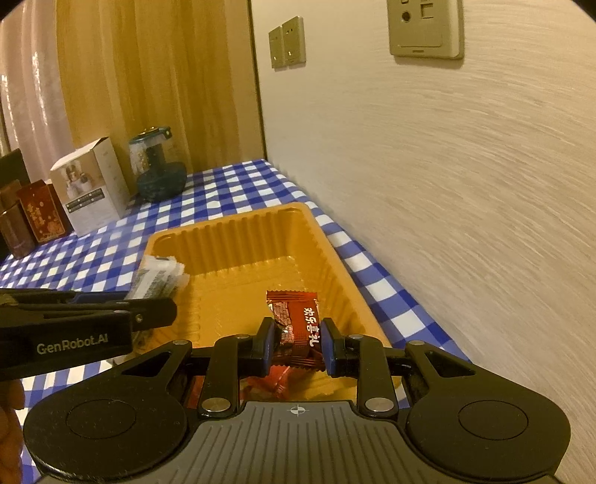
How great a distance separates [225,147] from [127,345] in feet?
2.23

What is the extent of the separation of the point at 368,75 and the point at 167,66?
1.757ft

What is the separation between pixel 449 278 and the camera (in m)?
0.23

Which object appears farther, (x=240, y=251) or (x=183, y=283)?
(x=240, y=251)

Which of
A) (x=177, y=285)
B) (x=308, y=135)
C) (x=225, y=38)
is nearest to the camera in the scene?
(x=177, y=285)

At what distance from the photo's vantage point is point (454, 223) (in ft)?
0.70

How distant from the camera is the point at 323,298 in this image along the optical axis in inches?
10.78

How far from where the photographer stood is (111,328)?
0.10 m

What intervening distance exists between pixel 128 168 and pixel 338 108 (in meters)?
0.56

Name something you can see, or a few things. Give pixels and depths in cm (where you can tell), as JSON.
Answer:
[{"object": "red candy packet", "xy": [298, 328], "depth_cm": 14.1}, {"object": "clear packet", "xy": [157, 279]}]

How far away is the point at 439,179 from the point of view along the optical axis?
0.698ft

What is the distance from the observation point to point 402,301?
0.959 ft

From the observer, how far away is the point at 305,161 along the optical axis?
496 mm

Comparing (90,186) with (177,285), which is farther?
(90,186)

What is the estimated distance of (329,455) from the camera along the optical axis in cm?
4.2

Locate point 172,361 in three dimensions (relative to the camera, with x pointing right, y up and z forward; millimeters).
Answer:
(-37, -31, 73)

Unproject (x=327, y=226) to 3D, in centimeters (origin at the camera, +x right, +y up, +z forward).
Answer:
(4.8, 4.8, 42.5)

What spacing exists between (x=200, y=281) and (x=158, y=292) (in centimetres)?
18.7
